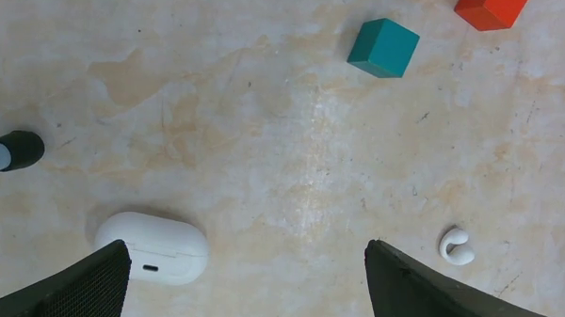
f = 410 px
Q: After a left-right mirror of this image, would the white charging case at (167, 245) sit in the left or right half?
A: Right
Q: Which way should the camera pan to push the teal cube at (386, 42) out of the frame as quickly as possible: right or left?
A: Left
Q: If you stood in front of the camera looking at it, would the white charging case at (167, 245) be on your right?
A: Yes
